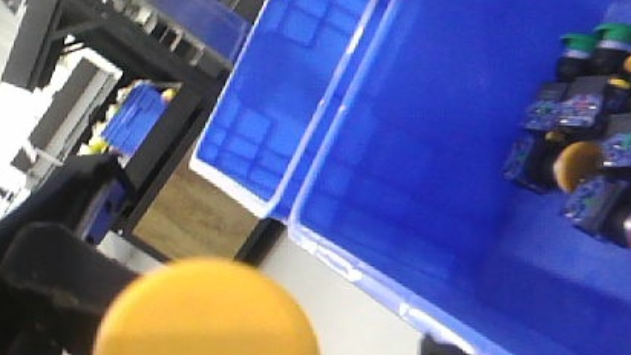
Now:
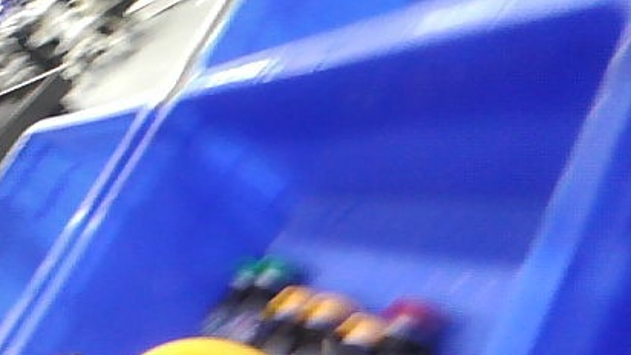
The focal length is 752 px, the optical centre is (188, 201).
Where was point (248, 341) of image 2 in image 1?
[589, 121]
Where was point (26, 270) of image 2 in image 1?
[304, 102]
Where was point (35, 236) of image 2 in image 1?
[312, 61]
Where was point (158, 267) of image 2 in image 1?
[466, 54]
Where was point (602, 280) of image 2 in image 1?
out of view
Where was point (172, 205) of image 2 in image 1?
out of view
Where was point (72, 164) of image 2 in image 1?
out of view
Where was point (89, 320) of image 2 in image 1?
[393, 120]
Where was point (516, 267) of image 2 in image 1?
out of view
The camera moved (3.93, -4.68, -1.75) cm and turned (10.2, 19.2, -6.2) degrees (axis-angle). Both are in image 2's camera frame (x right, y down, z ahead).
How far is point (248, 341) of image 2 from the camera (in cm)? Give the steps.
Match in image 1: (589, 121)
Lens distortion: small
With the camera's turn undone = (589, 121) rotated by (-10.2, -19.2, 6.2) degrees = (304, 284)
Parallax in y = 284 - 341 = -57 px
Pixels from centre = 284 - 201 = 83 px
Depth = (focal length · move down - pixels from centre · move ahead) / parallax = (752 · (-4.68) - 83 · (-1.75)) / (-57) = (-3519.36 - (-145.25)) / (-57) = -3374.11 / (-57) = 59.2 cm
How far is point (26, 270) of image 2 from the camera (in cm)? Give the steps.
Match in image 1: (304, 102)
Lens distortion: small
With the camera's turn undone = (304, 102) rotated by (-10.2, -19.2, 6.2) degrees = (52, 237)
Parallax in y = 237 - 270 = -33 px
Pixels from centre = 237 - 201 = 36 px
Depth = (focal length · move down - pixels from centre · move ahead) / parallax = (752 · (-4.68) - 36 · (-1.75)) / (-33) = (-3519.36 - (-63)) / (-33) = -3456.36 / (-33) = 104.7 cm
